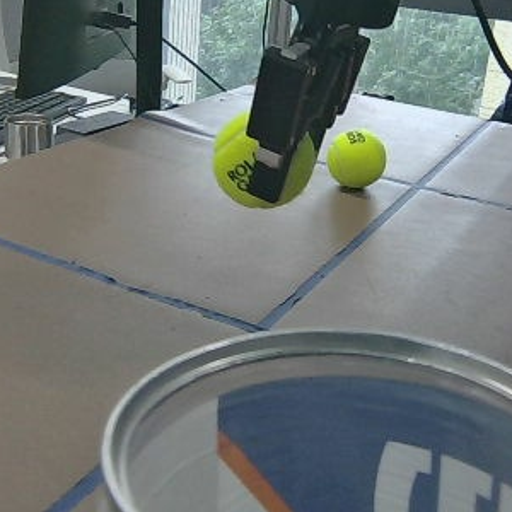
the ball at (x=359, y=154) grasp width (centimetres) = 6
